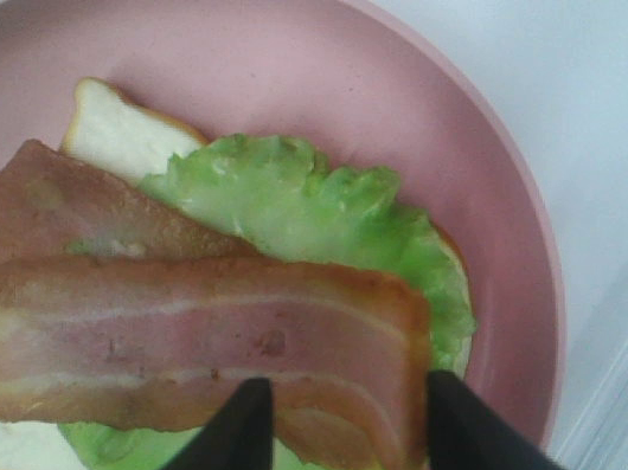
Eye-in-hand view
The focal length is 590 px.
Pointing the TCP at the lettuce leaf at (268, 190) means moving it in the image up.
Only counting the approach direction, the lettuce leaf at (268, 190) is forward of the fingertip plane by 5.3 cm.
In the photo, the lettuce leaf at (268, 190) is found to the left of the gripper.
